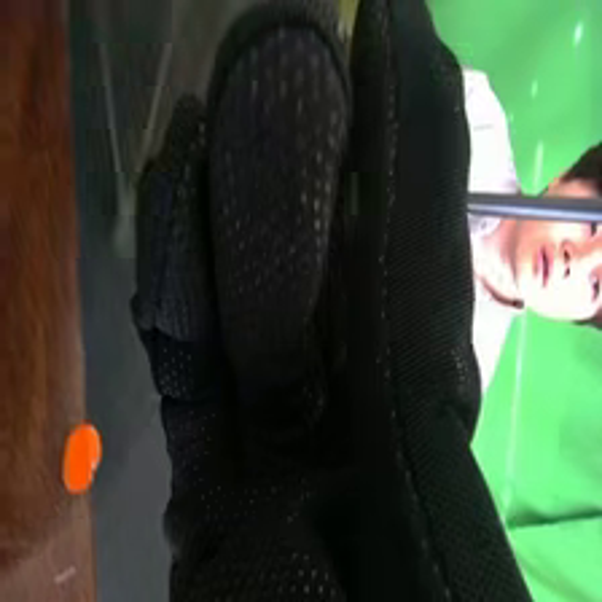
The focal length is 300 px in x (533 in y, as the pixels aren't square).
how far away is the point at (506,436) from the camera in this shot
The point at (506,436) sits about 106.0 centimetres away.
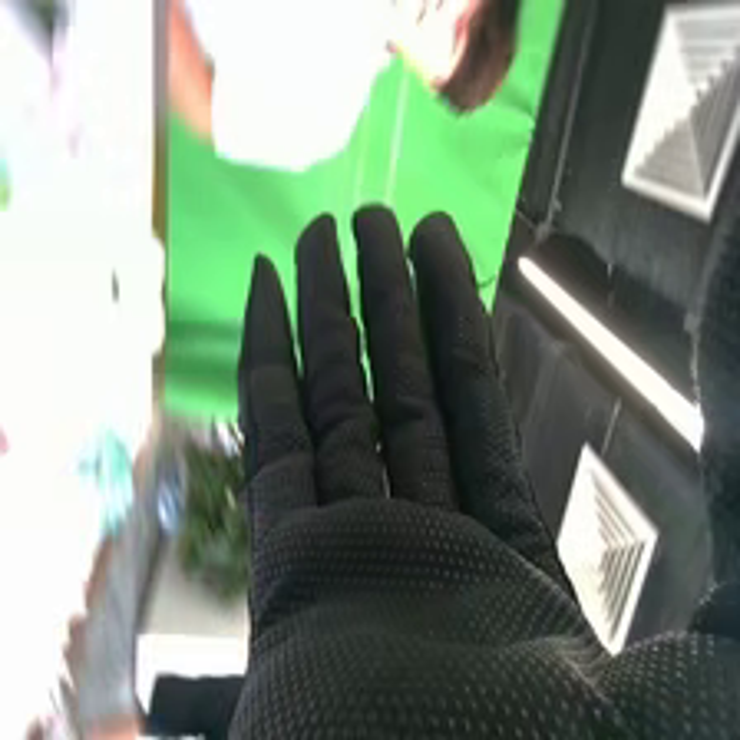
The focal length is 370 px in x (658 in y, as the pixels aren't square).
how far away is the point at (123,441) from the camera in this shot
The point at (123,441) sits about 29.9 centimetres away.
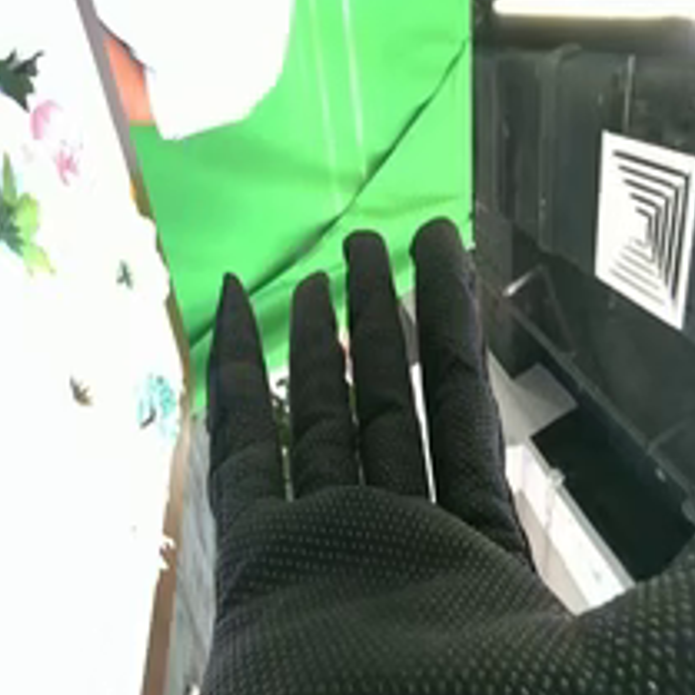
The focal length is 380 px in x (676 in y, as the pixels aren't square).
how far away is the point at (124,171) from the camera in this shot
The point at (124,171) sits about 41.7 centimetres away.
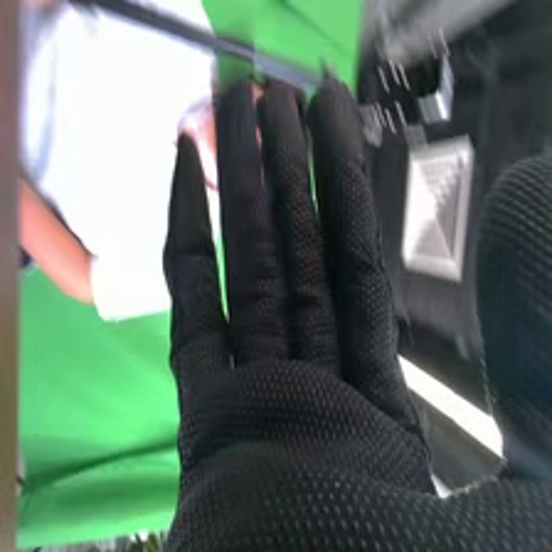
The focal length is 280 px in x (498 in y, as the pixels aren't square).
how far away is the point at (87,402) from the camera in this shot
The point at (87,402) sits about 119.5 centimetres away.
